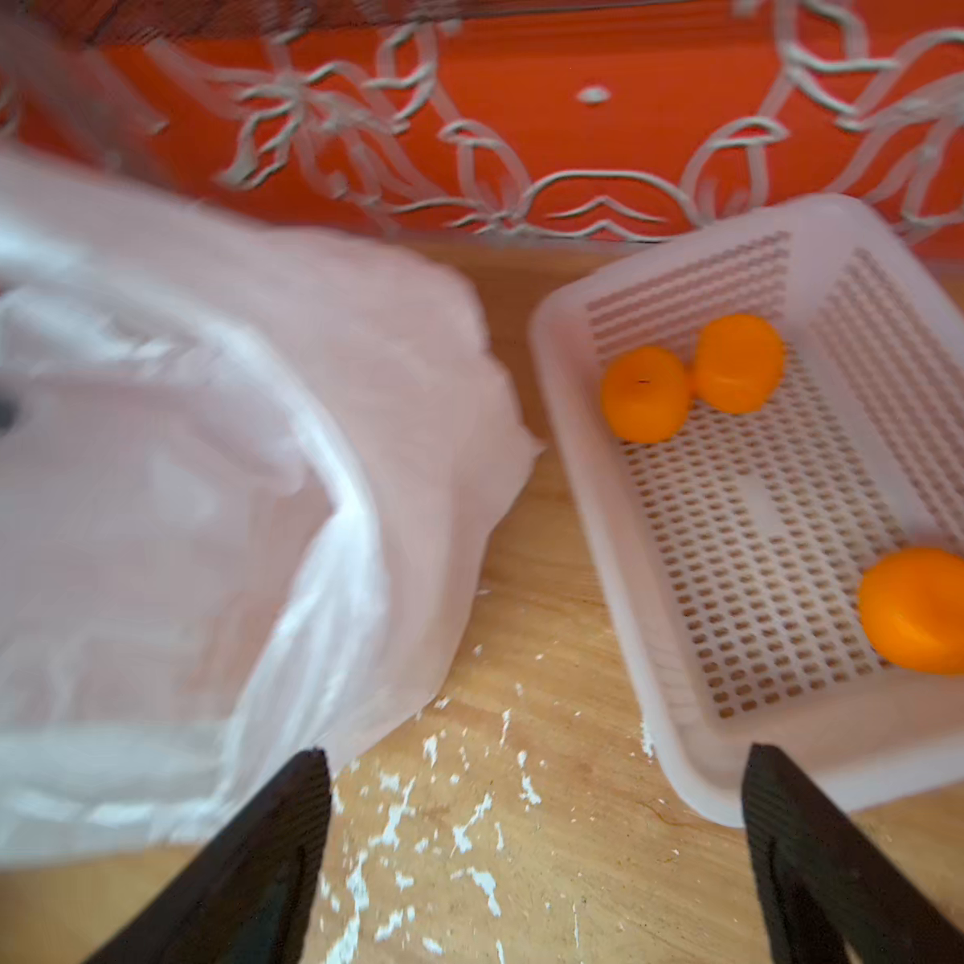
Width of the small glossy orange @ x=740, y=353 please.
Maybe 7 cm.
